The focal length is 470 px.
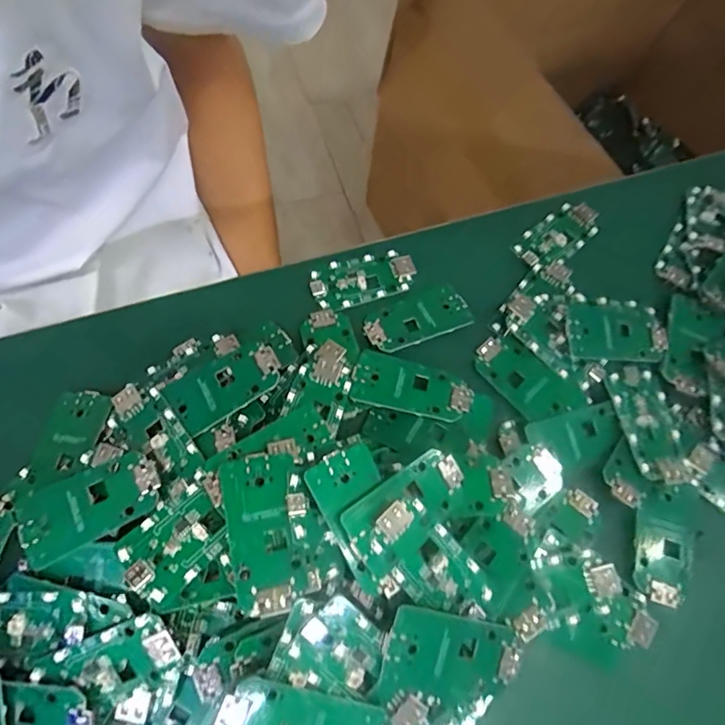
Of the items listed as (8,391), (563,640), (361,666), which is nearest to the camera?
(361,666)

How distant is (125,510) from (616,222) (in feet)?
1.093

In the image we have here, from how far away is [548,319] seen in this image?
273 mm

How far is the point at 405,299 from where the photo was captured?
0.938ft

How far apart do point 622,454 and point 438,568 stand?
0.122 meters

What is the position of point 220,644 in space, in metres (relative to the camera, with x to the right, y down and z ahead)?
(-0.060, 0.119, 0.199)

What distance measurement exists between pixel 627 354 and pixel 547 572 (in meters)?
0.130

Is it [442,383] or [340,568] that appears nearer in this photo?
[340,568]

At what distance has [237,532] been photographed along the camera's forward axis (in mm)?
195

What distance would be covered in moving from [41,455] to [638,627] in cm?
30.1

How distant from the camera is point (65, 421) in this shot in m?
0.242

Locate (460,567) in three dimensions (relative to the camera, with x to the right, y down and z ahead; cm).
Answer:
(4.3, 8.9, 20.6)

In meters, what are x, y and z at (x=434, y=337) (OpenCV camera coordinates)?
(0.042, -0.014, 0.273)

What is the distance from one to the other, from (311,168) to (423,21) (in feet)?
2.505

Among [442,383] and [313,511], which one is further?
[442,383]

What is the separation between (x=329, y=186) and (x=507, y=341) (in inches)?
39.84

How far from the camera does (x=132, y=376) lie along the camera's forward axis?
0.822 feet

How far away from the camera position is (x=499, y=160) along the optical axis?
47.1 centimetres

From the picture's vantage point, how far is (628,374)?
0.872 ft

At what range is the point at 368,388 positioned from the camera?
0.253 metres

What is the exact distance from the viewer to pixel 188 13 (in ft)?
0.800

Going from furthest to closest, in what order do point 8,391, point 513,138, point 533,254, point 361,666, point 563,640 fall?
point 513,138 > point 533,254 > point 8,391 > point 563,640 > point 361,666

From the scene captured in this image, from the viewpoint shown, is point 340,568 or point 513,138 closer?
point 340,568
